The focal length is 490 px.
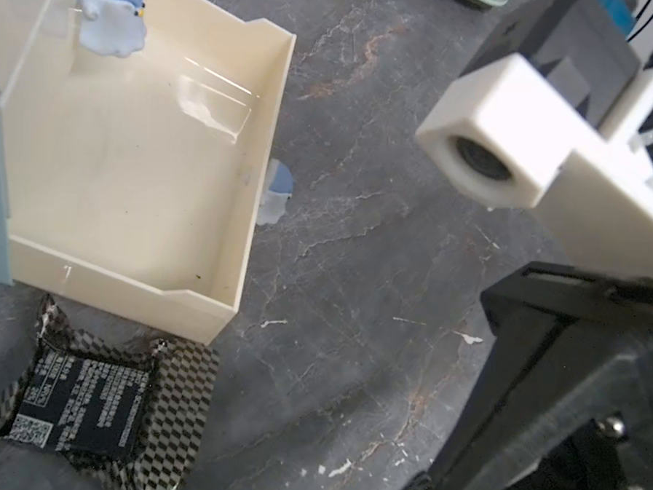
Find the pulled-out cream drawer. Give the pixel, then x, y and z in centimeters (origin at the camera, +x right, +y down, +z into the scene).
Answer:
(269,131), at (-2.9, -5.2, 24.2)

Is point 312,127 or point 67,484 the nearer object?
point 67,484

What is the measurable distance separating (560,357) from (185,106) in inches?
9.17

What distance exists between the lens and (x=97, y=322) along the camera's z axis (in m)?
0.21

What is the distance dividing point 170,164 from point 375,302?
0.14m

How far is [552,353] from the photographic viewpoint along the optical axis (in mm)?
140

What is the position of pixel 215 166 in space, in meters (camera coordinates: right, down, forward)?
(-0.064, -0.041, 0.276)

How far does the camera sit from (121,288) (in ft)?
0.61

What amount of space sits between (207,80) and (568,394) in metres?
0.25

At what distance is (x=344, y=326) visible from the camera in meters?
0.27

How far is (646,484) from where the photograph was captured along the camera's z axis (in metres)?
0.14

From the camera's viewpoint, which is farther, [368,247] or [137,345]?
[368,247]

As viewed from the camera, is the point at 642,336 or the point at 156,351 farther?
the point at 156,351

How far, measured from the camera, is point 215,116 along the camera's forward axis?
29.1cm

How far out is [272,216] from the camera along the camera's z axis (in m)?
0.26

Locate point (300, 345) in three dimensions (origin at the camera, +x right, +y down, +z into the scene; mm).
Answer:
(-14, 49, 254)

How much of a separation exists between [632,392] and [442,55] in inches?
15.25

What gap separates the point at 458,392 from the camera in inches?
11.40
